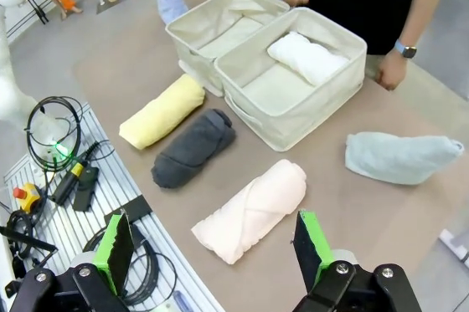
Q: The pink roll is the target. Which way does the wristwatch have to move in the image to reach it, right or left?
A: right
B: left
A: B
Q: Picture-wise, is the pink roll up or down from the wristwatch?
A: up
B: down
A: B
